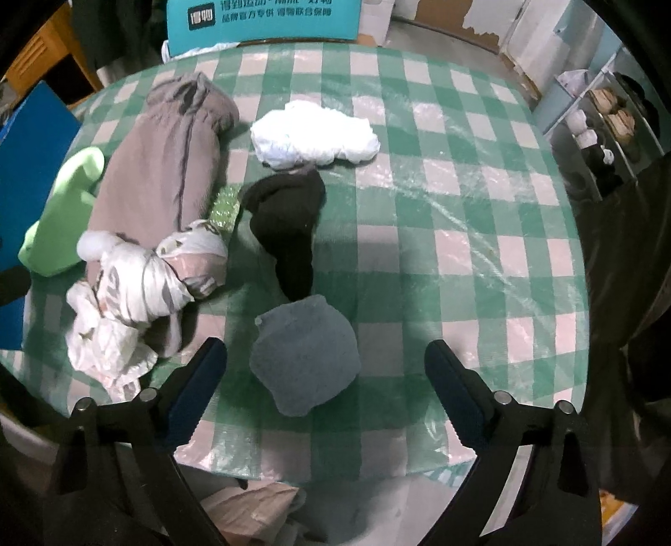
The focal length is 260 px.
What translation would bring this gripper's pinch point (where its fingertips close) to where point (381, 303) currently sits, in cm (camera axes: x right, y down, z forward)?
(3.6, -1.6, 3.7)

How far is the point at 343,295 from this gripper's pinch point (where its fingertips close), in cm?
4.5

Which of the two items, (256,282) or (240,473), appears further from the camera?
(256,282)

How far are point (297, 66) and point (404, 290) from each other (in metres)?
0.245

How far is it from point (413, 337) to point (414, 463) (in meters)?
0.084

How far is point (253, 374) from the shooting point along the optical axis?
0.472 feet

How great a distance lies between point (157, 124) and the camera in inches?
5.50

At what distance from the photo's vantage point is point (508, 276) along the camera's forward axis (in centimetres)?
17.0

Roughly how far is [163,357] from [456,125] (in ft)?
1.032

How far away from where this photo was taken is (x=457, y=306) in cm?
16.6

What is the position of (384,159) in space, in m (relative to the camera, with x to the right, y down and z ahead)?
(0.049, -0.093, 0.196)

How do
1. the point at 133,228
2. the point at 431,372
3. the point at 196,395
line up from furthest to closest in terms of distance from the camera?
the point at 133,228
the point at 431,372
the point at 196,395

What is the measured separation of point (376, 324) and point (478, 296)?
0.270 ft

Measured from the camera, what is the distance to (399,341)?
15.8 centimetres

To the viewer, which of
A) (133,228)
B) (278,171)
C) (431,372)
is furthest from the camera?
(278,171)

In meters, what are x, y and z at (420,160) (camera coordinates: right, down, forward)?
(0.081, -0.095, 0.196)

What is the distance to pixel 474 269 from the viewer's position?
17.3 cm

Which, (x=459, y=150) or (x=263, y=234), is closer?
(x=263, y=234)

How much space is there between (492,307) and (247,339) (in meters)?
0.176

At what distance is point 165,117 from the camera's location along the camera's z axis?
0.462 ft

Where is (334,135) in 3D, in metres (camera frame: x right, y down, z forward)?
(0.006, -0.095, 0.163)

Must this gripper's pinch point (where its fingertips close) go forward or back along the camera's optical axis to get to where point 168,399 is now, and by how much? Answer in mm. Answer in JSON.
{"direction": "back", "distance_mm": 67}

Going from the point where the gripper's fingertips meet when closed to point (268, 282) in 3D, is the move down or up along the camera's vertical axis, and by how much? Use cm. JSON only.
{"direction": "up", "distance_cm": 3.0}

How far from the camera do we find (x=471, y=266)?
0.569 ft

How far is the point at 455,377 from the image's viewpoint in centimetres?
7.7

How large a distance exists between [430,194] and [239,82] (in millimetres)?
220

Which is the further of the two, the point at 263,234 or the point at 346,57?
the point at 346,57
